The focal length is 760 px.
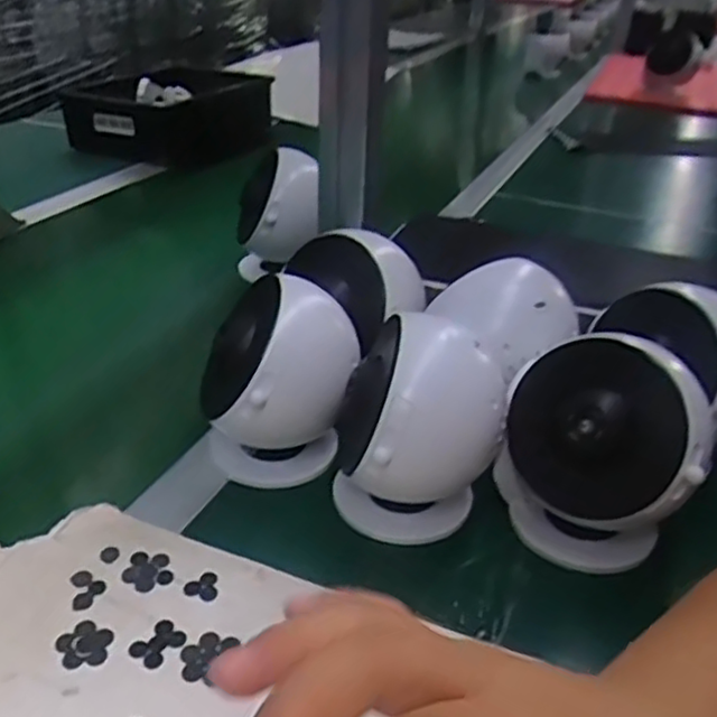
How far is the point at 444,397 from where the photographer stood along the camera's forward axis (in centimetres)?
40.8

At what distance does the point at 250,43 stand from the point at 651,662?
2612 millimetres

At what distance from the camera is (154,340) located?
150.2 centimetres

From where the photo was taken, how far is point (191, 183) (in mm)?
1256

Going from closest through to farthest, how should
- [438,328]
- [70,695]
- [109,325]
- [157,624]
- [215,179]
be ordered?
1. [70,695]
2. [157,624]
3. [438,328]
4. [215,179]
5. [109,325]

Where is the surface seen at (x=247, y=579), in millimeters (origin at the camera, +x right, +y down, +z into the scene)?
(-61, 120, 414)

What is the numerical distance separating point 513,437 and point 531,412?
0.02 metres

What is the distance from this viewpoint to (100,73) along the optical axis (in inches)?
67.41

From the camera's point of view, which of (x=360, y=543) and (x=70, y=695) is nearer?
(x=70, y=695)

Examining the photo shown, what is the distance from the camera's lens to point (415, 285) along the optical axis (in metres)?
0.55

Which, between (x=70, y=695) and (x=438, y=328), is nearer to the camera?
(x=70, y=695)

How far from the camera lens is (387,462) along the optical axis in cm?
39.8

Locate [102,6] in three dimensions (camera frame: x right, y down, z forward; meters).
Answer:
(-0.568, -0.781, 1.688)

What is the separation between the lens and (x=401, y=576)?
1.397 ft

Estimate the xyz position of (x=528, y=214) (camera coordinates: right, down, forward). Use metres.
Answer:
(0.224, -0.190, 1.007)

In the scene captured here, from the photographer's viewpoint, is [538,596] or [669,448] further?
[538,596]

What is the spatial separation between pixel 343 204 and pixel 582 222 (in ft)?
1.54

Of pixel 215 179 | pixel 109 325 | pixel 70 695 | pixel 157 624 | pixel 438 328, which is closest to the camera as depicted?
pixel 70 695

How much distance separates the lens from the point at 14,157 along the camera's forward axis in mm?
1293

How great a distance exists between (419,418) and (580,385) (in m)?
0.09

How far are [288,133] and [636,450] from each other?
1.05 metres

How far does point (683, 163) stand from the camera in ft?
3.76

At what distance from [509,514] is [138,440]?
1279mm
